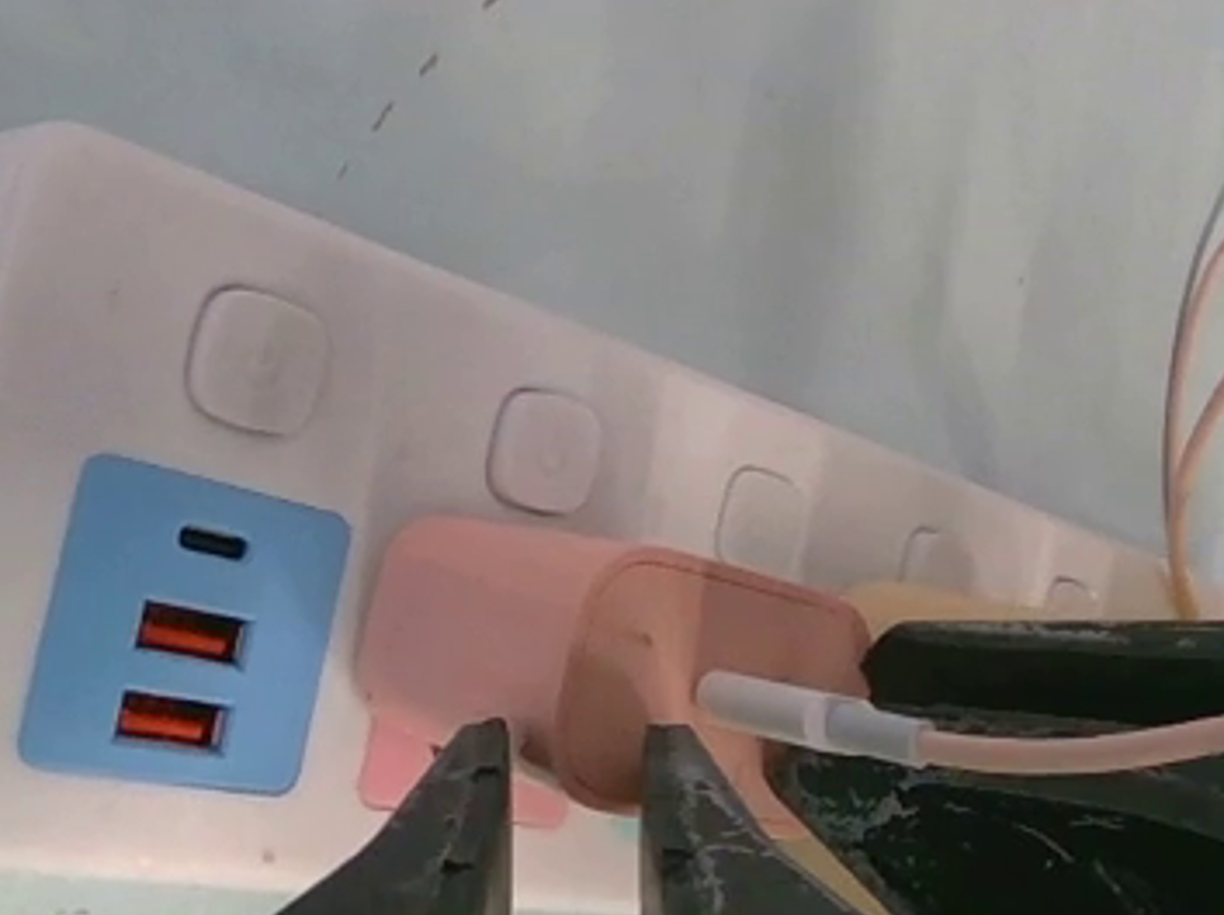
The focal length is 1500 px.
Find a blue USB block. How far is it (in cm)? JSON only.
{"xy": [202, 566], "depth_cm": 16.6}
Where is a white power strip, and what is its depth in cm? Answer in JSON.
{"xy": [150, 324], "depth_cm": 16.0}
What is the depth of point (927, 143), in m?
0.283
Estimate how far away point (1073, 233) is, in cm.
31.5
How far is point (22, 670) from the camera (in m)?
0.154
